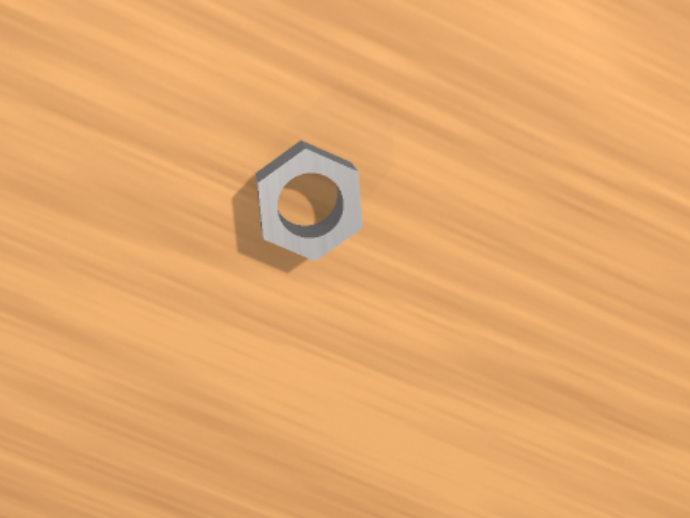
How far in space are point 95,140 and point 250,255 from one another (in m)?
0.032

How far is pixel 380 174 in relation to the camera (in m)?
0.178

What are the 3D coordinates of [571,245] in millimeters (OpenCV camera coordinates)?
(38, -2, 185)

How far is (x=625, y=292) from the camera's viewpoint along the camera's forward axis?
189 mm

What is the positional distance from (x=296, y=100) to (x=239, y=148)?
1.2 cm

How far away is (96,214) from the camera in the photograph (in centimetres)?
17.3

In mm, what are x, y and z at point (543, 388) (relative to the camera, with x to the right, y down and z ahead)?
(35, 23, 192)

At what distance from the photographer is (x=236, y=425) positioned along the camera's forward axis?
0.612 feet

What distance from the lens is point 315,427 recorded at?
0.189 m

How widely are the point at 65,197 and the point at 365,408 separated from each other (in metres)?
0.065

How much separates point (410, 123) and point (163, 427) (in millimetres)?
68

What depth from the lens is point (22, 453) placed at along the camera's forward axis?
183mm

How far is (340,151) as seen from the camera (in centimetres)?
17.6

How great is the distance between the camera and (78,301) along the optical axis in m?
0.177
